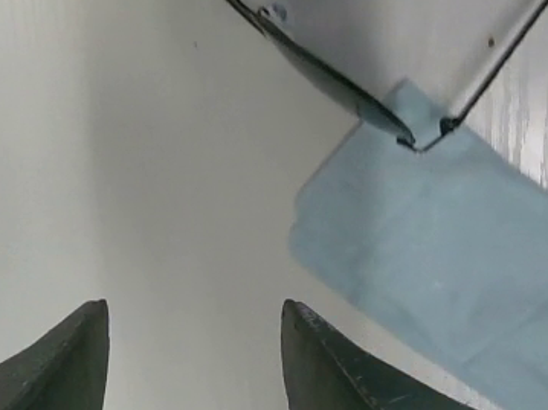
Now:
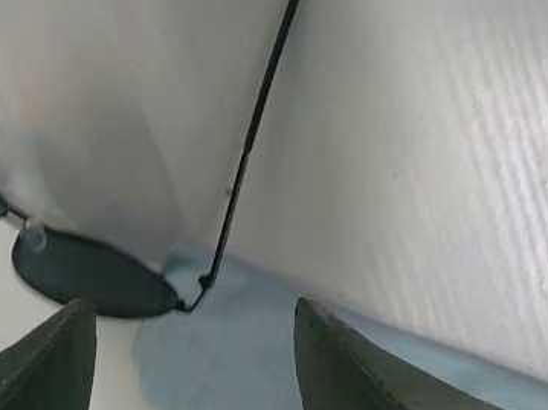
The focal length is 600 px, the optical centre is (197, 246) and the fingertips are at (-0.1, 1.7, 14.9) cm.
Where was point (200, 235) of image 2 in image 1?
[442, 84]
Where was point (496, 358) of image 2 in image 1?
out of view
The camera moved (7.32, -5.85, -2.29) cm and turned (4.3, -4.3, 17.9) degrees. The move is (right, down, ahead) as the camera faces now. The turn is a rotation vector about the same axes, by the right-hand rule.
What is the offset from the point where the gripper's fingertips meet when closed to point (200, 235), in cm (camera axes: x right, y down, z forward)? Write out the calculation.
Match in image 1: (442, 84)
Lens distortion: small
With the camera's turn undone = (442, 84) rotated by (-4.3, 4.3, -17.9) degrees = (433, 52)
Shift in x = 433 - 200 = 233 px
Pixels from centre = 433 - 197 = 236 px
Depth = (focal length * move right - pixels from centre * move ahead) / shift = (600 * 7.32 - 236 * (-2.29)) / 233 = (4392 - (-540.44)) / 233 = 4932.44 / 233 = 21.2 cm
Right of the camera = (x - centre x) * depth / focal length = (200 - 197) * 21.2 / 600 = 0.1 cm
Down from the camera = (y - centre y) * depth / focal length = (235 - 246) * 21.2 / 600 = -0.4 cm
Offset = (right, down, depth) - fingertips = (0.1, -0.4, 21.2) - (-0.1, 1.7, 14.9) = (0.2, -2.1, 6.3) cm
Would closing now pinch that exact spot? no
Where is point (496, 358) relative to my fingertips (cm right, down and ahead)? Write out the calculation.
Match in image 1: out of view, so can't triangulate
Depth by eye ≈ 18.9 cm
Right of the camera = (x - centre x) * depth / focal length = (496 - 197) * 18.9 / 600 = 9.4 cm
Down from the camera = (y - centre y) * depth / focal length = (358 - 246) * 18.9 / 600 = 3.5 cm
Offset = (right, down, depth) - fingertips = (9.4, 3.5, 18.9) - (-0.1, 1.7, 14.9) = (9.5, 1.8, 4.0) cm
Would closing now pinch that exact spot? no
